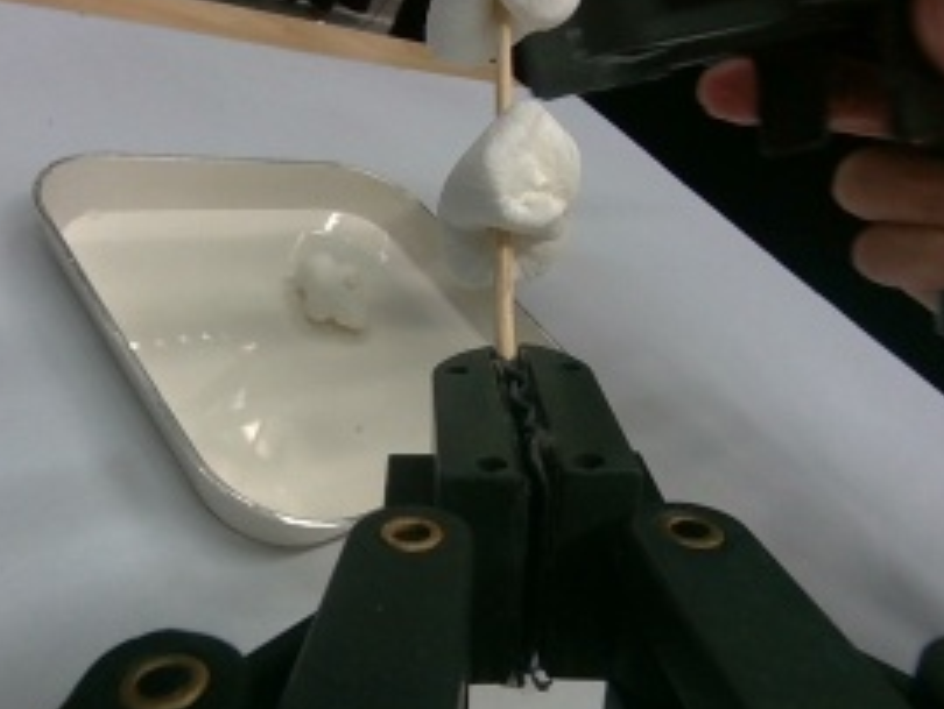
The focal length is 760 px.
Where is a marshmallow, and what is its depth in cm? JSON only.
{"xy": [508, 193], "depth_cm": 13.4}
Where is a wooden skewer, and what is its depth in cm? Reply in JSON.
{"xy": [501, 15], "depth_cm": 15.1}
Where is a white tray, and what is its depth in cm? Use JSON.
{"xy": [288, 396], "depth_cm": 22.4}
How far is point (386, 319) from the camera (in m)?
0.27
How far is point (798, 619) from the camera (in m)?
0.06
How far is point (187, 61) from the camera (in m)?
0.36
